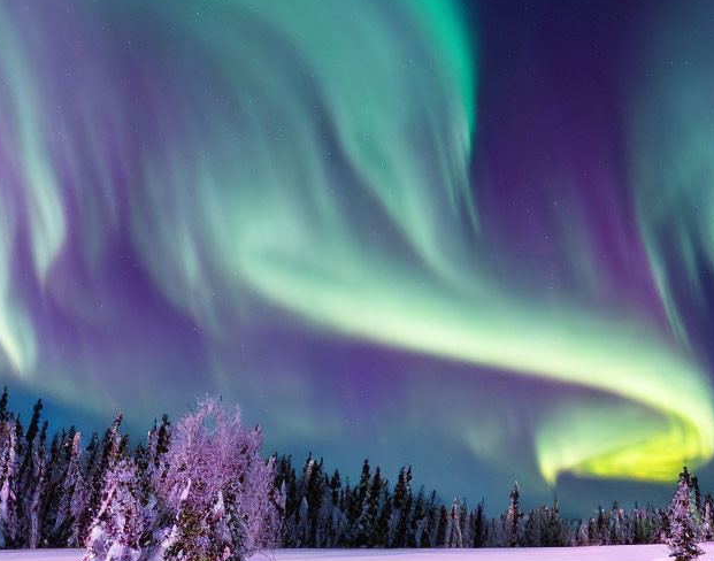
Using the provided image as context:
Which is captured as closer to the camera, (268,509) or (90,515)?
(268,509)

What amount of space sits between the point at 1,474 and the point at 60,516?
16.1 meters

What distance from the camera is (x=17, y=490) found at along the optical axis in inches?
2202

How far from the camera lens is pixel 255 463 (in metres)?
19.0

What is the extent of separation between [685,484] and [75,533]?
7572 centimetres

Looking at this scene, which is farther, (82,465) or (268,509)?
(82,465)

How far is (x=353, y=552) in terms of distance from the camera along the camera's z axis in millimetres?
45132

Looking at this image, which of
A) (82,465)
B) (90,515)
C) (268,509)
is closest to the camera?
(268,509)

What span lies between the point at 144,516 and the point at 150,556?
4.05 ft

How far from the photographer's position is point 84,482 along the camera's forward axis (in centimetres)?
6391

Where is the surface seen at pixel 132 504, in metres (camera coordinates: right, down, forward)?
(-6.61, 6.58, 16.43)

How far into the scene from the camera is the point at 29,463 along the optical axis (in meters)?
61.2

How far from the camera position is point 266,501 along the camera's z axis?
763 inches

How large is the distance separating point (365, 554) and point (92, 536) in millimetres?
29421

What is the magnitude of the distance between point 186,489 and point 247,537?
96.7 inches

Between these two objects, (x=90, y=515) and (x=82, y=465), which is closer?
(x=90, y=515)

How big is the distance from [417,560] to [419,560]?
0.08 metres

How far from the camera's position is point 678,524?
2944cm

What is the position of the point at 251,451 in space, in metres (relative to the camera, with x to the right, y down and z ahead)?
(-3.56, 5.71, 19.15)

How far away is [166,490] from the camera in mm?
17774

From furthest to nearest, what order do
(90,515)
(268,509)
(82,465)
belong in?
(82,465) → (90,515) → (268,509)

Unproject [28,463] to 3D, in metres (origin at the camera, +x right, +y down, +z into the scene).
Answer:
(-36.67, 20.41, 61.26)

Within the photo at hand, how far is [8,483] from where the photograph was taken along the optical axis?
48.0 meters
